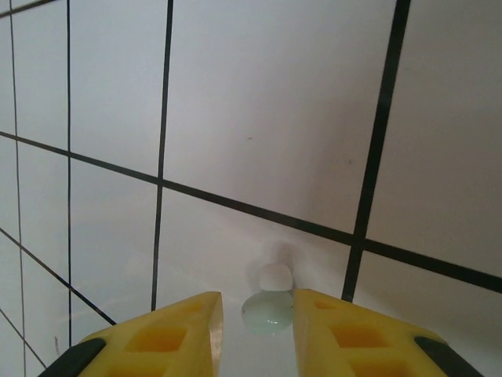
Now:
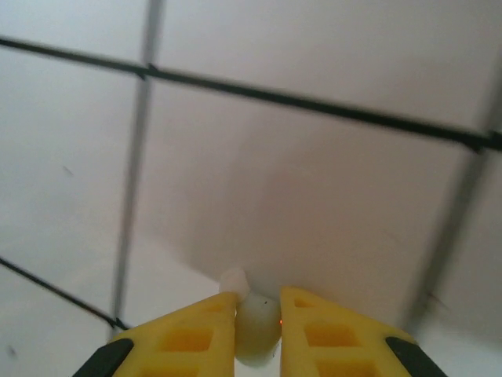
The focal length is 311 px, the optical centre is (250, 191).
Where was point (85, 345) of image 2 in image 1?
out of view
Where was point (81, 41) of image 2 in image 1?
[279, 201]
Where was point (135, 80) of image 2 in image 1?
[343, 248]
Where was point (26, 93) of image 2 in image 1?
[217, 240]
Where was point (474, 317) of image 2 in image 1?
out of view
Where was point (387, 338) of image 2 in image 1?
on the gripper
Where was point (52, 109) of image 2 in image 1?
[243, 258]
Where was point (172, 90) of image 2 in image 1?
[391, 266]
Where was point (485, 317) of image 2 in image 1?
out of view
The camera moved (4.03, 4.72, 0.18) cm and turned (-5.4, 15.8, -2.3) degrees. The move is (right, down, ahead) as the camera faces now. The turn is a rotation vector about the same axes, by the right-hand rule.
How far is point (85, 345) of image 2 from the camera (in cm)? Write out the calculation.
In image 1: out of view, so can't triangulate
Depth by eye ≈ 13.6 cm
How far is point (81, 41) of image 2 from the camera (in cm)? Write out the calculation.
In image 1: (279, 201)
Lens distortion: small
Without the rotation = (279, 201) rotated by (5.4, -15.8, 2.3) degrees = (193, 171)
Shift in y = 171 − 41 = 130 px
Pixels from centre = 171 − 191 = -20 px
Depth = (focal length × move down − pixels from centre × move ahead) ÷ shift = (311 × 4.72 − (-20) × 0.18) ÷ 130 = (1467.92 − (-3.6)) ÷ 130 = 1471.52 ÷ 130 = 11.3 cm
